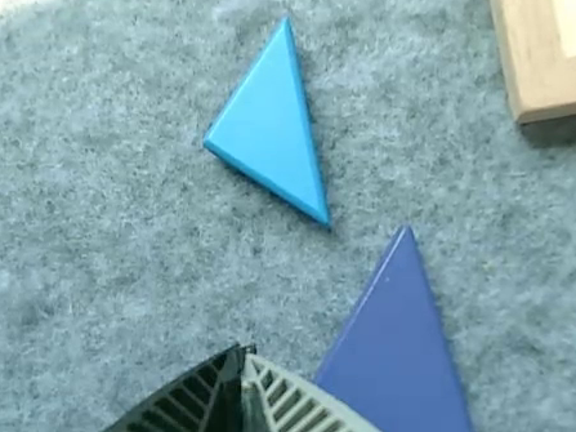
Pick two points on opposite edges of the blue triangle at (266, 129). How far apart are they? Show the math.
Physical size ≈ 2.4 cm
Edges: (203, 142), (308, 121)
Size in pixels = sqrt((308 - 203)^2 + (142 - 121)^2) = 107 px
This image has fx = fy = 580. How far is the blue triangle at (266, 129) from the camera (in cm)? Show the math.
Distance from the camera = focal length * physical size / size in pixels = 580 * 2.4 / 107 = 13.0 cm
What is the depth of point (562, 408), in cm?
12.2
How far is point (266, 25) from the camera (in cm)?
13.9
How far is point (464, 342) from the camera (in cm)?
12.6
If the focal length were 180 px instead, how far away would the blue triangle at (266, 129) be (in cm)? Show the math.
Distance from the camera = focal length * physical size / size in pixels = 180 * 2.4 / 107 = 4.0 cm
